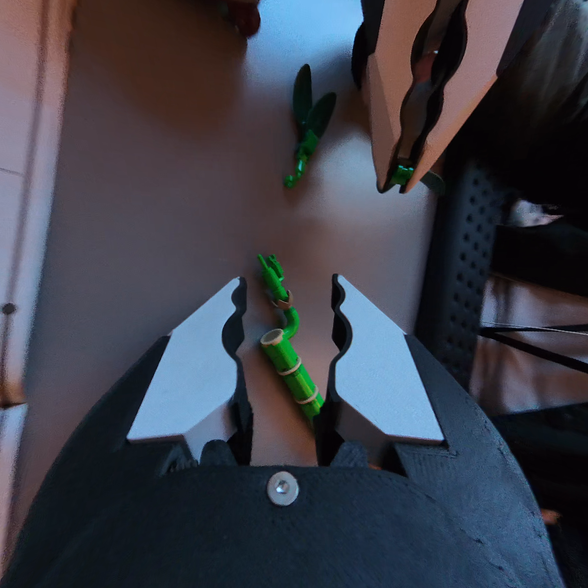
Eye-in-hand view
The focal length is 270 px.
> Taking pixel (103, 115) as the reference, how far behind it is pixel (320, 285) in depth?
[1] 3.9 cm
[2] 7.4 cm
2
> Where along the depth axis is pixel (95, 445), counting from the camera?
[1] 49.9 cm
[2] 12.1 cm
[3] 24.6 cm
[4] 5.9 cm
4
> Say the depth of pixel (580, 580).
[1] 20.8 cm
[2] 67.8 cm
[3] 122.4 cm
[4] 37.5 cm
1
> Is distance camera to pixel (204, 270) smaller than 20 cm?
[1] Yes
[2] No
1
